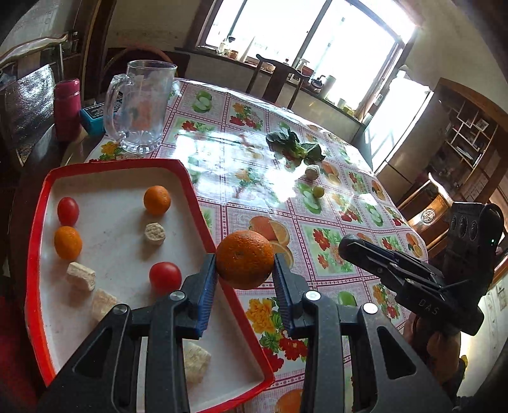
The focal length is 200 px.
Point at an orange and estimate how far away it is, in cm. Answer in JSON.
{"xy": [244, 255], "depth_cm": 10.4}
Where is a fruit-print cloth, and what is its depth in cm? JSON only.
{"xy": [216, 129], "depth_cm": 42.1}
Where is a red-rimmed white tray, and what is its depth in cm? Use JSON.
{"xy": [108, 191], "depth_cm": 21.5}
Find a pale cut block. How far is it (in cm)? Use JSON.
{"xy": [103, 301], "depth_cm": 11.9}
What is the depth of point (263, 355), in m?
0.14
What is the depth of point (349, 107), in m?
1.59
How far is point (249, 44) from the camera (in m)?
1.20
